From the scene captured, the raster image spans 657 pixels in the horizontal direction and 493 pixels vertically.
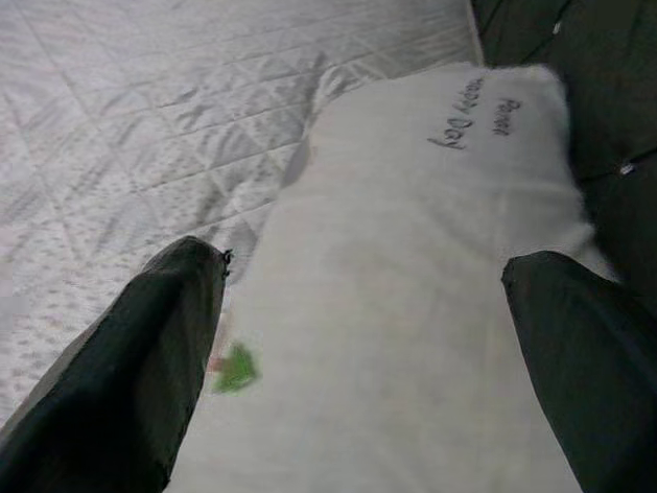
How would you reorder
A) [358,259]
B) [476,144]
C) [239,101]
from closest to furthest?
[358,259]
[476,144]
[239,101]

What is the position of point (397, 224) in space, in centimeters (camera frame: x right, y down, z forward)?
(5.2, -1.6, 31.9)

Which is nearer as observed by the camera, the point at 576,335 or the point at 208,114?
the point at 576,335

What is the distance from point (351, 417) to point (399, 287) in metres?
0.09

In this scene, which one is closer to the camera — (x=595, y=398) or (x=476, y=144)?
(x=595, y=398)

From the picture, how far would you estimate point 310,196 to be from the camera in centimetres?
37.3

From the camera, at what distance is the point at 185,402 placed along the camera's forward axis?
0.08 metres

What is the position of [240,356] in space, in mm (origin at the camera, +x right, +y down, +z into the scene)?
(-62, 79, 303)

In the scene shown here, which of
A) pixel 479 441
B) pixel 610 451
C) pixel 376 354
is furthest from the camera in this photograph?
pixel 376 354

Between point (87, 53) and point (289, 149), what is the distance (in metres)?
0.50

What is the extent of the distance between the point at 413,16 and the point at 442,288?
0.95 meters

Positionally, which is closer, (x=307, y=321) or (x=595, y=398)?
(x=595, y=398)

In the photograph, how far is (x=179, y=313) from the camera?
0.238 ft

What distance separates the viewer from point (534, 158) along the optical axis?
36.9 centimetres

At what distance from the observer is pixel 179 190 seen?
59.0 cm

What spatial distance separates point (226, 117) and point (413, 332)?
569 millimetres

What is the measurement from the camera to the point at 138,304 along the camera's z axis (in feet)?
0.22

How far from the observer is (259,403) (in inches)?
10.46

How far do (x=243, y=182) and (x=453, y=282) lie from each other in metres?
0.41

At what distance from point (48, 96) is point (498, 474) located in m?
0.84

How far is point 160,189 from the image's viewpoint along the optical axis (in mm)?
587

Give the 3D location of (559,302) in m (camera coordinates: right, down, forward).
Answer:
(0.044, 0.011, 0.080)

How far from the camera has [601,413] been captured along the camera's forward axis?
69mm
